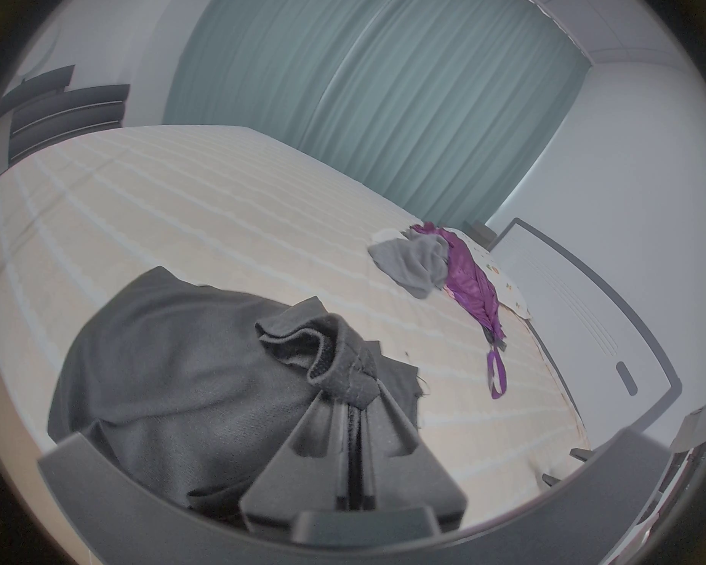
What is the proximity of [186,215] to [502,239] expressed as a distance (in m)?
1.695

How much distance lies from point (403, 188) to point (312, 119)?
0.894m

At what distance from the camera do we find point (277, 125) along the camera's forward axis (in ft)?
4.067

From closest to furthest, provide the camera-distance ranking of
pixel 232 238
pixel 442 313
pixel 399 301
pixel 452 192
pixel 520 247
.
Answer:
pixel 232 238, pixel 399 301, pixel 442 313, pixel 520 247, pixel 452 192

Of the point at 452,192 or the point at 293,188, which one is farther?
the point at 452,192

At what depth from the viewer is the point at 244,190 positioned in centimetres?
38.3

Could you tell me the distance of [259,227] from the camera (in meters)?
0.315

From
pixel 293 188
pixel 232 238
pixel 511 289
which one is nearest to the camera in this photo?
pixel 232 238

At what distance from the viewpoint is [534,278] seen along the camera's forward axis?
87.4cm

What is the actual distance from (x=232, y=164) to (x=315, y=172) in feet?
1.409

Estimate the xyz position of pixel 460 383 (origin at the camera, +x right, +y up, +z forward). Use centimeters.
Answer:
(18.0, -17.1, 28.5)

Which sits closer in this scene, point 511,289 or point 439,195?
point 511,289

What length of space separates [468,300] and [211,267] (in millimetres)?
605

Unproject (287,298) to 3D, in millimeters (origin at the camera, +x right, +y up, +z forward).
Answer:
(-83, -21, 243)

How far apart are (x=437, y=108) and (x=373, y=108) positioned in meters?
0.466

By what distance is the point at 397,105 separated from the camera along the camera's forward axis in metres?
1.098

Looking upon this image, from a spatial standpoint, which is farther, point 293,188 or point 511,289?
point 511,289

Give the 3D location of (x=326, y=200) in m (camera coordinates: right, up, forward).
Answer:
(-0.084, 0.255, 0.585)

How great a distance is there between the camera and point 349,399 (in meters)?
0.071

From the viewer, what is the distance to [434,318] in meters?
0.396

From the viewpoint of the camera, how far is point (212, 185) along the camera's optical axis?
0.333 m

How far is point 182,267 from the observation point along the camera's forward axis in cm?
18.7

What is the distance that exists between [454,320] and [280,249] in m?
0.410
